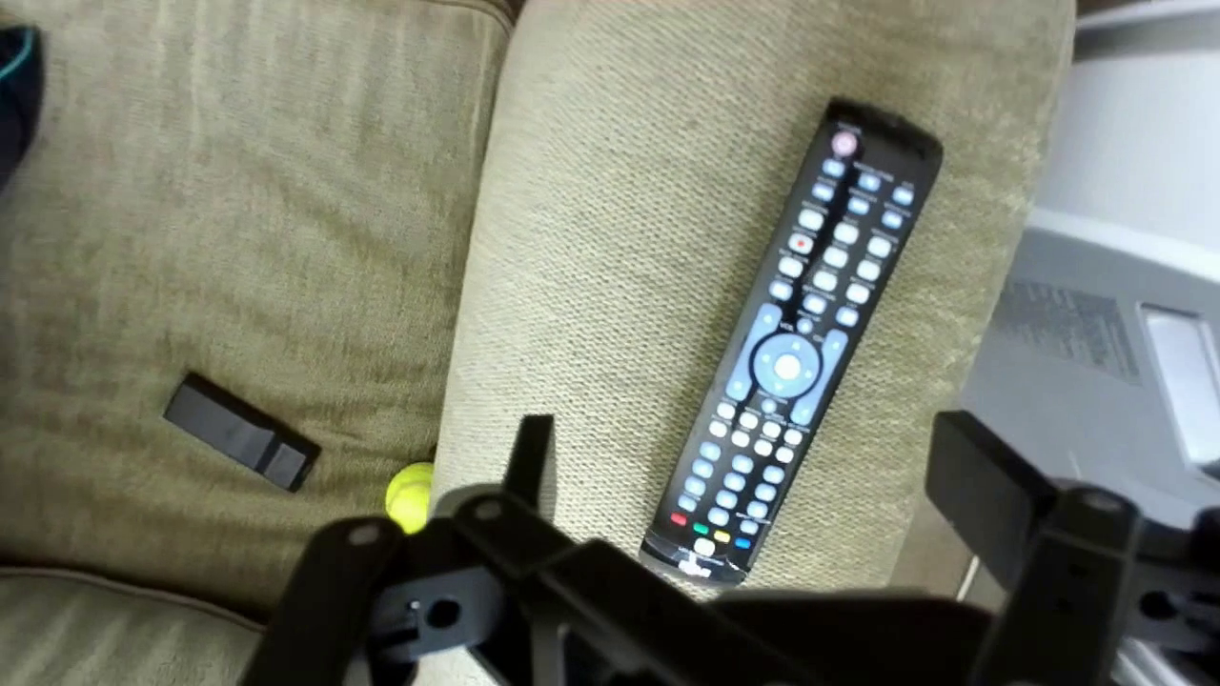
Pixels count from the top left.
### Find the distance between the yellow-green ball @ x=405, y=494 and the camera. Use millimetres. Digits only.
609

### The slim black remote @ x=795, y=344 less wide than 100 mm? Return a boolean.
true

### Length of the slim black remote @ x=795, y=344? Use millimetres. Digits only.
209

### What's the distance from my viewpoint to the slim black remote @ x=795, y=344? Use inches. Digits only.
11.0

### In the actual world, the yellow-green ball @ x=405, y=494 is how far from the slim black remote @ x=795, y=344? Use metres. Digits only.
0.435

